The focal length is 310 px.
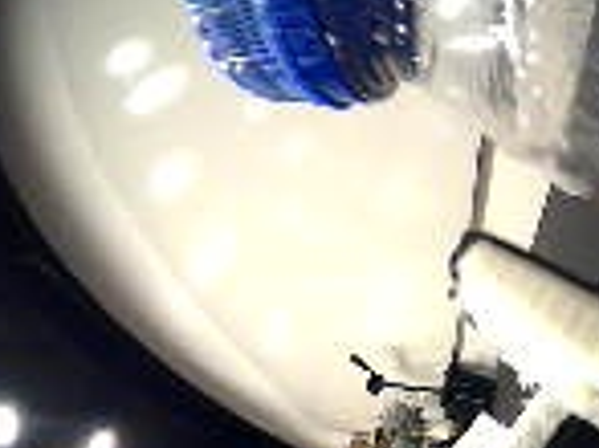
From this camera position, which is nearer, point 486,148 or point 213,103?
point 486,148

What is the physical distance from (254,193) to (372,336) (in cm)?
68.8

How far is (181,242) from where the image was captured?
125.7 centimetres

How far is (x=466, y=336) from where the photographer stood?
2.890 ft

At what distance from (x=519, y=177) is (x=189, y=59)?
752mm

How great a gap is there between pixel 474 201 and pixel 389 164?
0.643 feet

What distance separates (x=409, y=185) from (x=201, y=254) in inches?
35.02

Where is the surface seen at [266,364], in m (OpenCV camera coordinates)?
(-0.240, 0.841, 1.851)

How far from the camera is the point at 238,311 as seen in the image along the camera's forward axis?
4.825ft

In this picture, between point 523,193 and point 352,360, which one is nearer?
point 523,193

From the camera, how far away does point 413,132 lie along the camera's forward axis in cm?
55.3

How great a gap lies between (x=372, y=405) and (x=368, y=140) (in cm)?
171.2

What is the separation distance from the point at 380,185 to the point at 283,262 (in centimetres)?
48.4

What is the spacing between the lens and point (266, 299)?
1266 mm

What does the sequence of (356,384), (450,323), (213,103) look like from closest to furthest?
(213,103) → (450,323) → (356,384)

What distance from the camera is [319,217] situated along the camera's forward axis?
2.715ft

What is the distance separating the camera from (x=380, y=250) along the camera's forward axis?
0.803 metres

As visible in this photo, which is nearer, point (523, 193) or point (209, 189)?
point (523, 193)

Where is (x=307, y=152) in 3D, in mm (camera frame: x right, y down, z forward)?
(13, -158, 711)

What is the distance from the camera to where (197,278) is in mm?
1415

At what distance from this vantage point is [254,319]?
1453mm

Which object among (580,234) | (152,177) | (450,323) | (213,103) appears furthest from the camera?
(152,177)

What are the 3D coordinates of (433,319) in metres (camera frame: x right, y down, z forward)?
(0.419, 0.309, 0.902)
